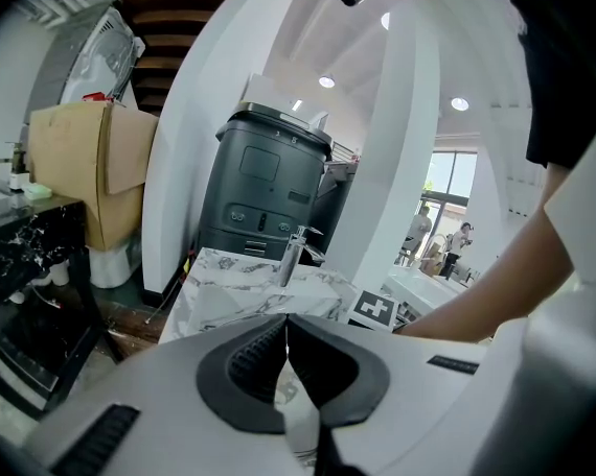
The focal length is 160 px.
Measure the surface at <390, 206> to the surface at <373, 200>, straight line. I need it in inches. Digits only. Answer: 2.7
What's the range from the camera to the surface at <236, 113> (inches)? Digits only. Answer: 20.3
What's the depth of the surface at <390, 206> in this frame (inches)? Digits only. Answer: 21.0
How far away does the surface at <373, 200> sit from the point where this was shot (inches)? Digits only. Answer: 22.8
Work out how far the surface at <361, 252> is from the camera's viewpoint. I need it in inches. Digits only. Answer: 23.3
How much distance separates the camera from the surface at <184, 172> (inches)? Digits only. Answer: 23.7
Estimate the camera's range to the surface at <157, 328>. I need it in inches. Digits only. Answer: 19.3
